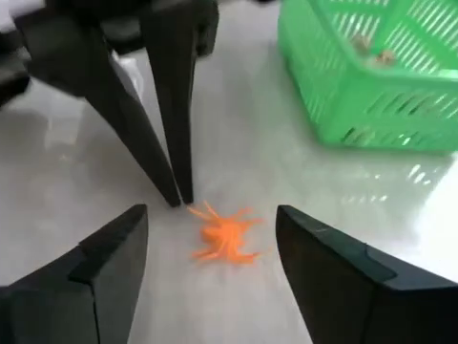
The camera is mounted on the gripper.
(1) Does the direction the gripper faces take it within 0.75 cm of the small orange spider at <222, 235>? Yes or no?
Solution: No
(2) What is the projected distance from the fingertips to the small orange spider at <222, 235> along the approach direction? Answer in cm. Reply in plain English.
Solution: In the pointing direction, the distance still to close between the jaws and the small orange spider at <222, 235> is 2.0 cm.
